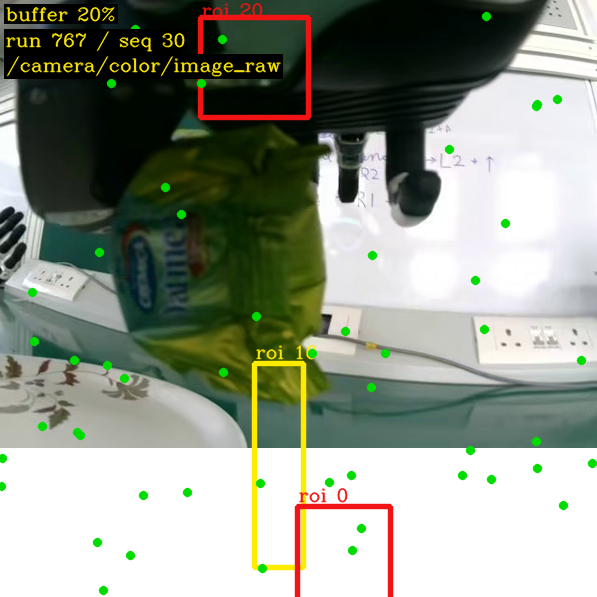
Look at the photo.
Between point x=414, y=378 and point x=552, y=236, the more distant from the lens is point x=552, y=236.
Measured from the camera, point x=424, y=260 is 55 centimeters away.
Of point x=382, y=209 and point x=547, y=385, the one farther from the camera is point x=382, y=209.
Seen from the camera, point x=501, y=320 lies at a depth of 48 centimeters.
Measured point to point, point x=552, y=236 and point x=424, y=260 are 23 centimeters apart.
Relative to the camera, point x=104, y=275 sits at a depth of 66 centimeters.
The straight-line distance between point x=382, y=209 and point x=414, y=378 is 28 centimeters.
